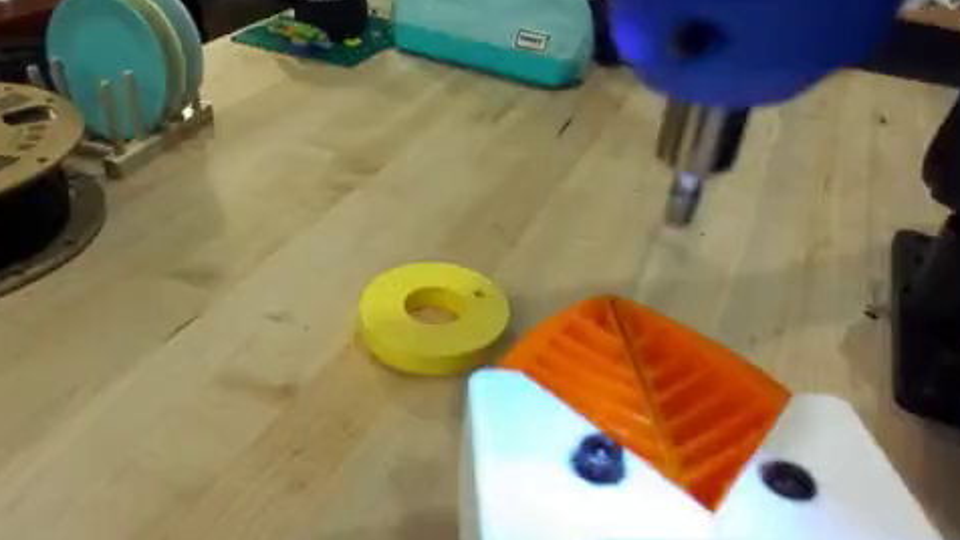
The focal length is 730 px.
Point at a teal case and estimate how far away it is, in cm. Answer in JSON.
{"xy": [495, 21], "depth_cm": 76.1}
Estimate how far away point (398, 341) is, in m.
0.407
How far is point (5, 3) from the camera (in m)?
1.231
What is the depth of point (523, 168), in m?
0.613
